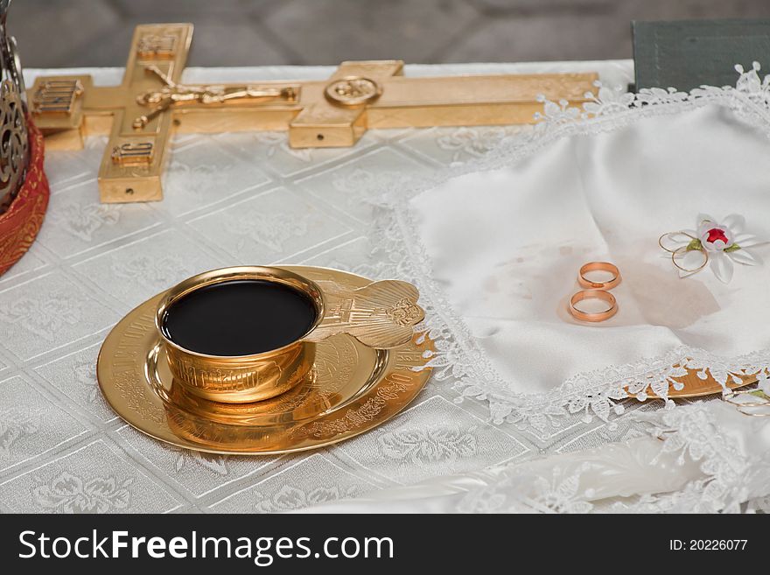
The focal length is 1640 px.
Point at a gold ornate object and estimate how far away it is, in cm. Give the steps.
Location: (265, 107)
Opposite edges: (38, 120), (593, 89)
Apparent size = √((593 − 38)² + (120 − 89)²) = 556 px
Actual size ≈ 32.2 cm
Distance from the camera = focal length × actual size / apparent size = 1640 × 32.2 / 556 = 95.0 cm
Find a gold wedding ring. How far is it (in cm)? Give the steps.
Location: (593, 314)
Opposite edges: (570, 305), (617, 305)
Apparent size = 617 − 570 = 47 px
Actual size ≈ 2.2 cm
Distance from the camera = focal length × actual size / apparent size = 1640 × 2.2 / 47 = 76.8 cm
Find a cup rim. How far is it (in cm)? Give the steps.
Location: (241, 276)
Opposite edges: (155, 311), (323, 295)
Apparent size = √((323 − 155)² + (311 − 295)²) = 169 px
Actual size ≈ 7.4 cm
Distance from the camera = focal length × actual size / apparent size = 1640 × 7.4 / 169 = 71.8 cm
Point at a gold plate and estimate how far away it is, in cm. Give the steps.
Location: (262, 424)
Opposite edges: (101, 392), (424, 384)
Apparent size = √((424 − 101)² + (392 − 384)²) = 323 px
Actual size ≈ 14.2 cm
Distance from the camera = focal length × actual size / apparent size = 1640 × 14.2 / 323 = 72.1 cm
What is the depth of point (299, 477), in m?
0.70
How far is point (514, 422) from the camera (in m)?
0.72
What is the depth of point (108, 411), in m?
0.73
